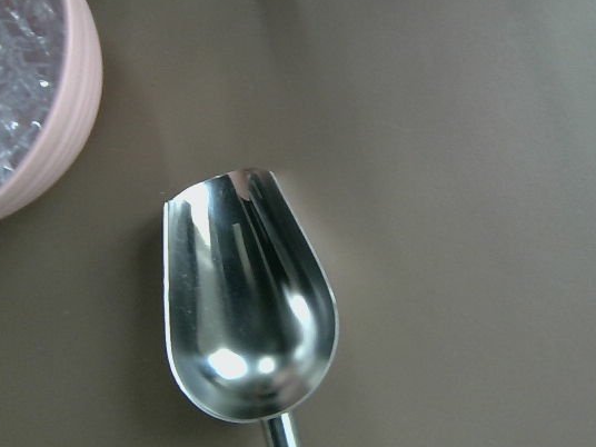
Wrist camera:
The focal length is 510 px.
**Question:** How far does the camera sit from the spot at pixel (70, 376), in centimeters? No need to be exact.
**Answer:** 34 centimeters

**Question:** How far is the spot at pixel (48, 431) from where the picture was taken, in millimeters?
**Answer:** 343 millimeters

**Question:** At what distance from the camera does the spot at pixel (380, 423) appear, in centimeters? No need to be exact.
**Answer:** 31 centimeters

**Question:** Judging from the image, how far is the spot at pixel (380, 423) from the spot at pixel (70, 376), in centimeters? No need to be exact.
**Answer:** 20 centimeters

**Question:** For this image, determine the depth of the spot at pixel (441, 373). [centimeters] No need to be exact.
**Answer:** 31 centimeters

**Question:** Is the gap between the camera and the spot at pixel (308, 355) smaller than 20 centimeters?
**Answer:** nope

